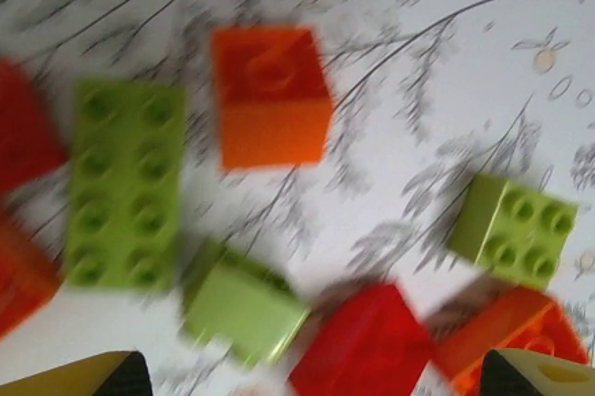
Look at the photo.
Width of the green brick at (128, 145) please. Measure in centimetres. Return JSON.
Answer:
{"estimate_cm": 3.0}
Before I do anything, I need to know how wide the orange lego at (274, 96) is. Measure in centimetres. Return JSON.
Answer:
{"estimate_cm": 3.0}
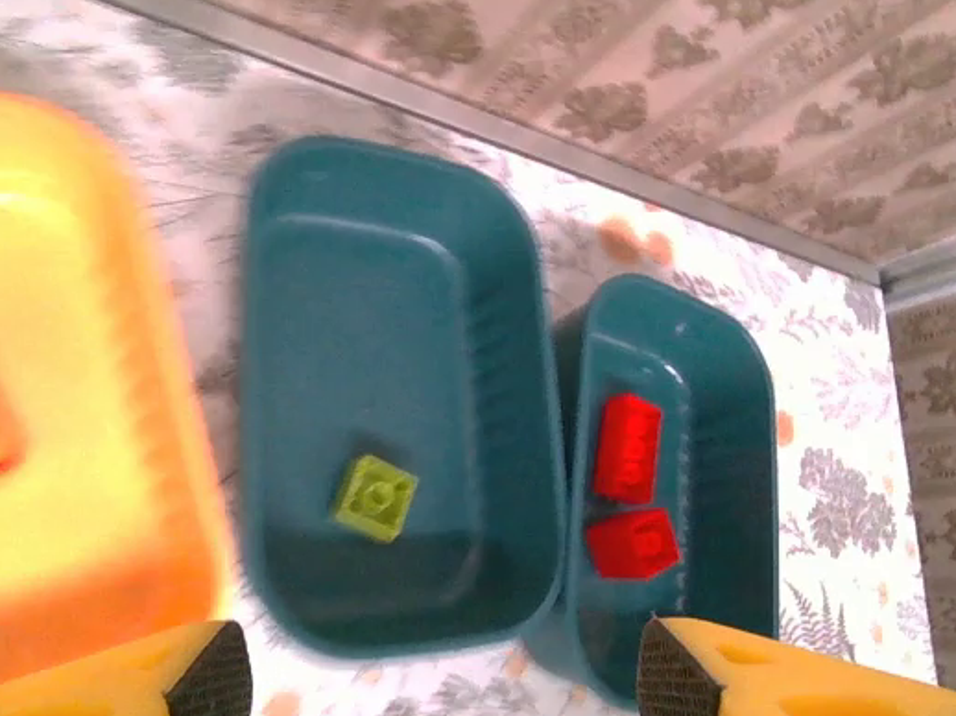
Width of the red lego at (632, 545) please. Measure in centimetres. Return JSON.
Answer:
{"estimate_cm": 5.0}
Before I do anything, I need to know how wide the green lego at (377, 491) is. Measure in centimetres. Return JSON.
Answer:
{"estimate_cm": 3.6}
